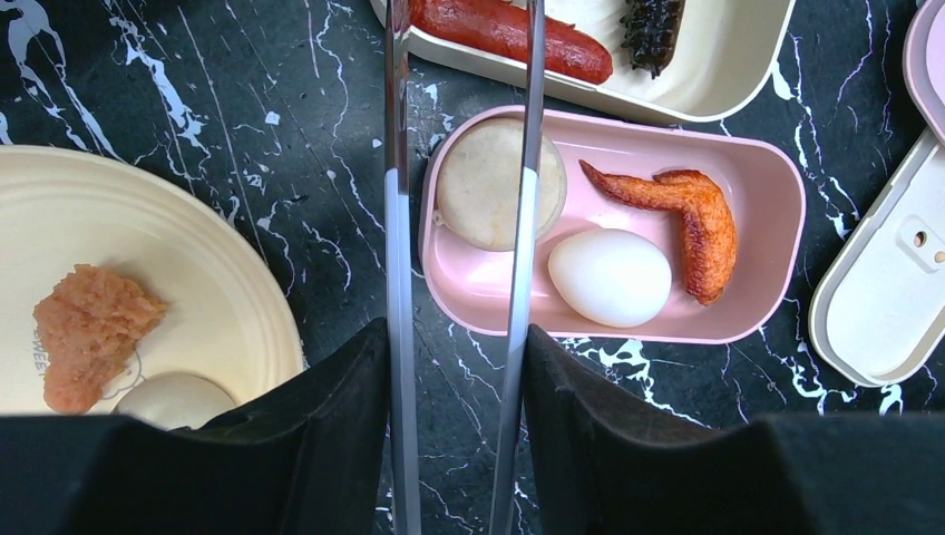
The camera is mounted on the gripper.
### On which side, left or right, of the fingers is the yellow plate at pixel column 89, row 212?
left

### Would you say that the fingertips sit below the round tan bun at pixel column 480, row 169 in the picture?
yes

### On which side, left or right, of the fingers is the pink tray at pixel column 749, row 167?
right

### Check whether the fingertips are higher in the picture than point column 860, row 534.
yes

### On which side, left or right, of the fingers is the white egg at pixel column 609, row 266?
right

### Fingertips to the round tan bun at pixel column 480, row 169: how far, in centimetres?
8

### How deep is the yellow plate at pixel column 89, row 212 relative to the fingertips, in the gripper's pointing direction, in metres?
0.07

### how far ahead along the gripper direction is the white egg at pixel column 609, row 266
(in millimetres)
63

